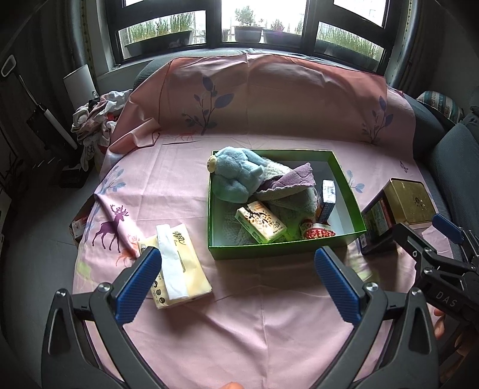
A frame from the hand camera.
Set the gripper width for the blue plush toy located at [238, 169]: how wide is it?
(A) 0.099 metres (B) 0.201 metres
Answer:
(A)
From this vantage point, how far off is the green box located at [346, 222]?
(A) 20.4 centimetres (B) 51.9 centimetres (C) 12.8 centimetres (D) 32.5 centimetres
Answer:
(D)
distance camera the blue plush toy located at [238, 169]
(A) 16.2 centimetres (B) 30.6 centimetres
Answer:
(B)
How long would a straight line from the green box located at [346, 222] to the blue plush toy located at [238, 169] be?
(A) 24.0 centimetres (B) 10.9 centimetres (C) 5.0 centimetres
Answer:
(A)
